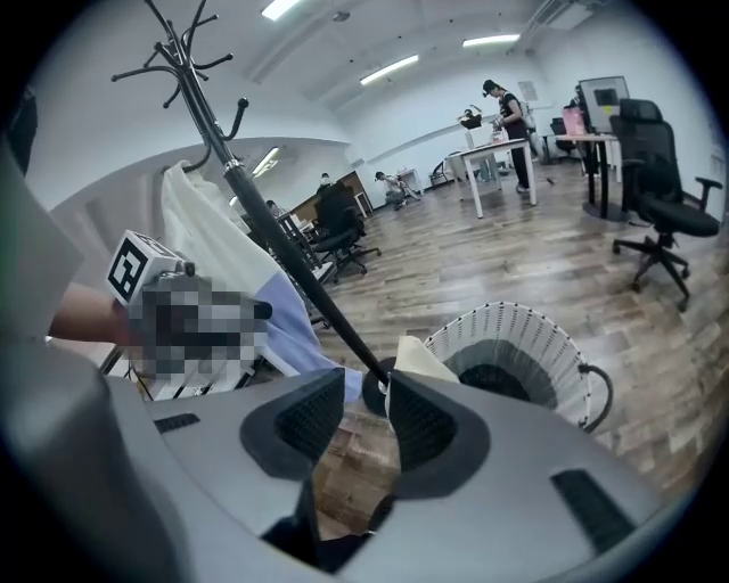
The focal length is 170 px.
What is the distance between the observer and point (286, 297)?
37.2 centimetres

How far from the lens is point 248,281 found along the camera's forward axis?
0.32 meters

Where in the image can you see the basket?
(514, 341)

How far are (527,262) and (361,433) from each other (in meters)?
1.40

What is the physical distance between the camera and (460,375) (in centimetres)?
53.3

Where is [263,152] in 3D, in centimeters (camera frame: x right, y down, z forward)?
(-289.6, -382.4, 360.5)

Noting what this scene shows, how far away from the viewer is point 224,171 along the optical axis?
27.0 cm

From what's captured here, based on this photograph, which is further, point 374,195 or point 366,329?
point 374,195

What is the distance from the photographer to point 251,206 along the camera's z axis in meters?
0.32

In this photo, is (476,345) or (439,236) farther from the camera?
(439,236)

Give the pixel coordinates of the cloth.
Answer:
(418,355)

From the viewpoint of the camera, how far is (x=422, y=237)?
1.97 metres

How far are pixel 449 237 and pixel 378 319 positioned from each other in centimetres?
117.9

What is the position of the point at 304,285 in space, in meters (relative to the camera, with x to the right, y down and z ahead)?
(-0.167, -0.011, 0.440)

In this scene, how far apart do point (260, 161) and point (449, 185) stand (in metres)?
5.30

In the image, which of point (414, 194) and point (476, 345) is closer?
point (476, 345)

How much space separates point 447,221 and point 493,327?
2002 mm

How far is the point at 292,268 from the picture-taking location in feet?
1.36

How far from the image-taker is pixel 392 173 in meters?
4.34
